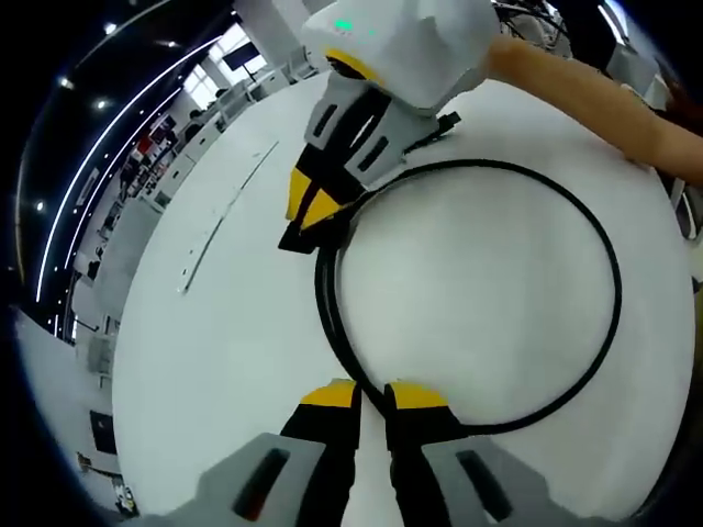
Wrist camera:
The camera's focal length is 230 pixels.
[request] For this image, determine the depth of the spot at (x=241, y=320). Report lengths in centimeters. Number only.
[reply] 19.4
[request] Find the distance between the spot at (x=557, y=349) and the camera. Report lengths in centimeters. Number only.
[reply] 9.9
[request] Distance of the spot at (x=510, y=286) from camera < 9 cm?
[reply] No
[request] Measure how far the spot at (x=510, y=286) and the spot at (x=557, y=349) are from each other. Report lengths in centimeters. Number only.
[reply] 5.3
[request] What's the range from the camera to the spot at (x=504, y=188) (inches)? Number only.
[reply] 6.1
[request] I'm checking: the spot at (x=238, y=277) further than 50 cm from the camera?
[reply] No
